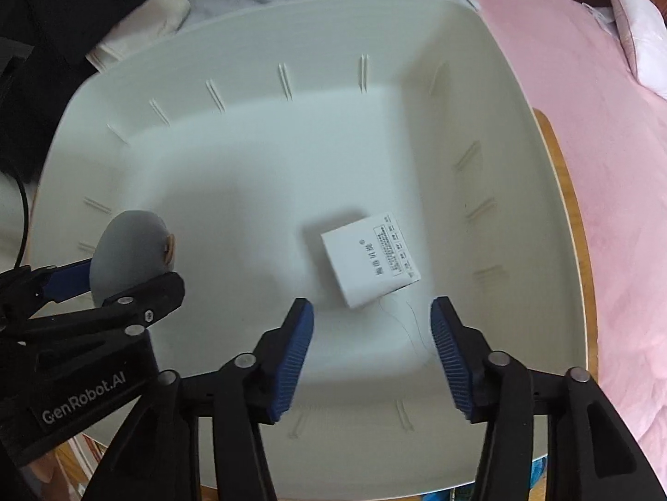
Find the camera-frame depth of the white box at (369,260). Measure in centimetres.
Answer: 14.4 centimetres
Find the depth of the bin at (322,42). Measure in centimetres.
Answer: 16.1 centimetres
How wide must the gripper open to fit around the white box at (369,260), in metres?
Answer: 0.040 metres
